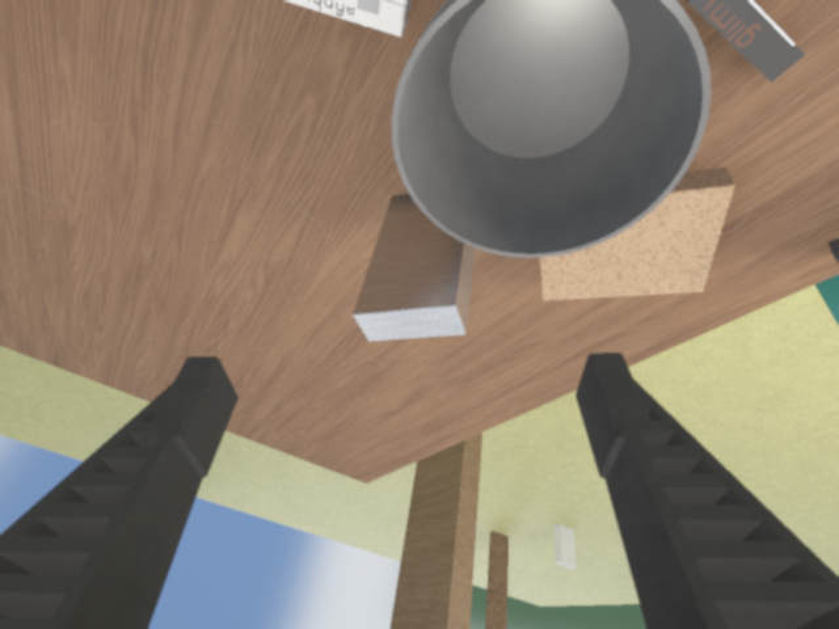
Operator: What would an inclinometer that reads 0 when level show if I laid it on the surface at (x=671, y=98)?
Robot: 80 deg
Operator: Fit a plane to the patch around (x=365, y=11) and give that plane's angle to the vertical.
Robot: 90 deg
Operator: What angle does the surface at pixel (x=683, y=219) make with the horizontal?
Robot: 0 deg
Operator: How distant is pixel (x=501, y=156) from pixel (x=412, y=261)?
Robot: 10.1 centimeters
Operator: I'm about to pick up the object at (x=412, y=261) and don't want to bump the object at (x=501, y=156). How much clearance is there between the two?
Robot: 0.9 centimeters
